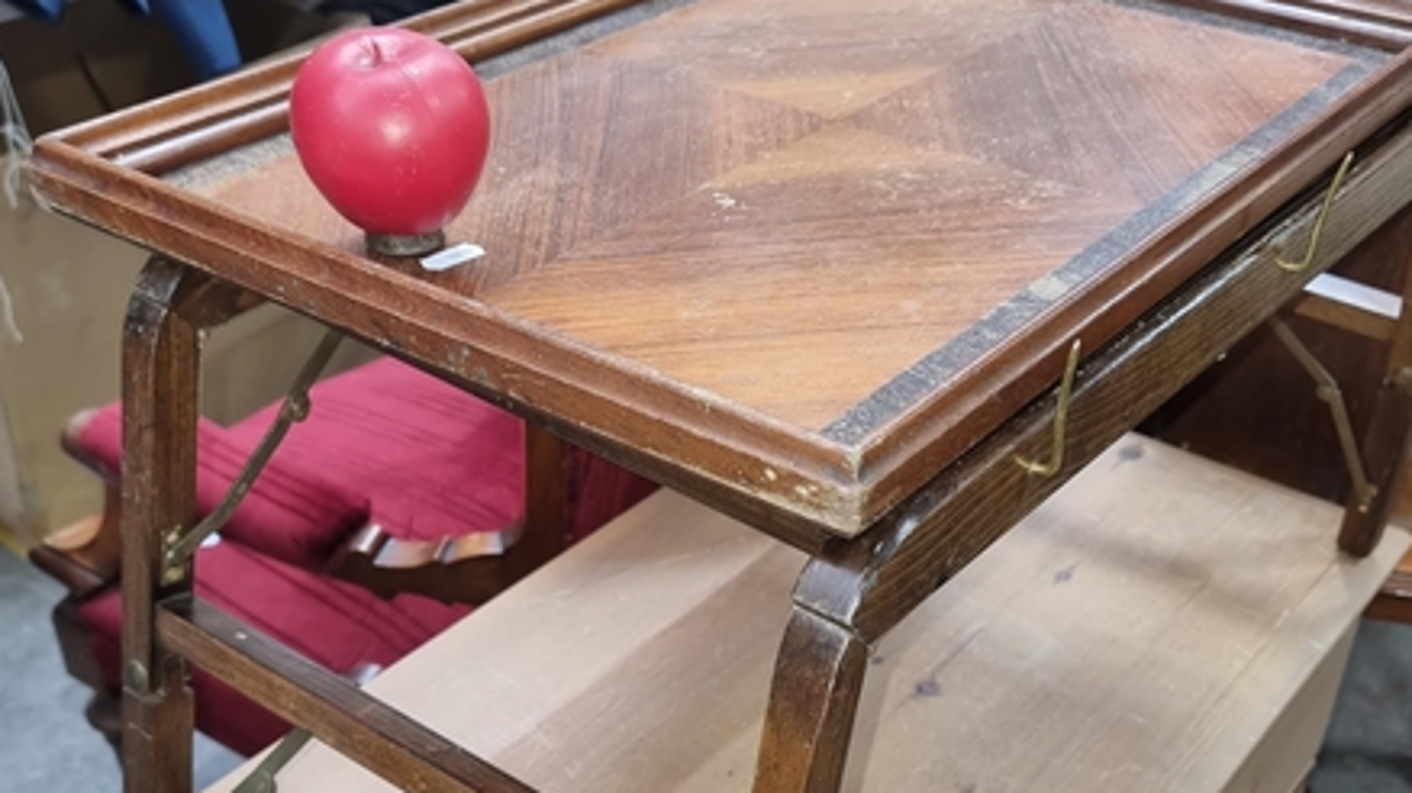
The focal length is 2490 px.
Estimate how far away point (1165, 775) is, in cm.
131.3
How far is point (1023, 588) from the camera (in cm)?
146.2
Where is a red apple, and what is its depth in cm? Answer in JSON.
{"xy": [391, 133], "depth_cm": 93.4}
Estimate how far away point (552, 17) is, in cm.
117.9
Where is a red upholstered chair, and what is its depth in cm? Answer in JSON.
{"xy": [343, 530], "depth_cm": 153.9}
